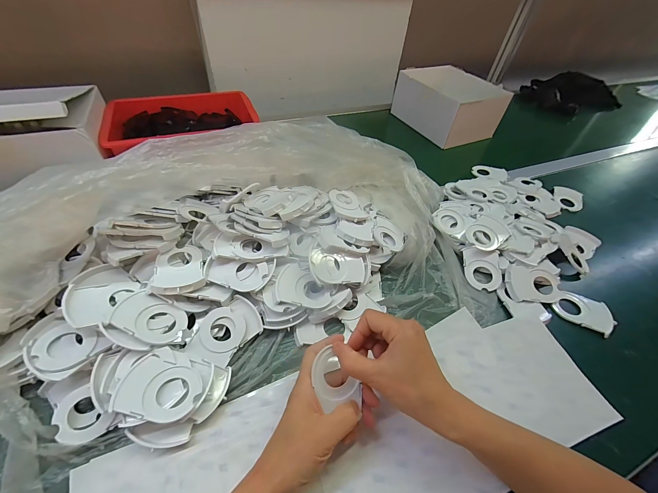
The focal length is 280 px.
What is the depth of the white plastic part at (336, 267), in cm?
38.5
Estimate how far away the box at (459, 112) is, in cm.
78.6
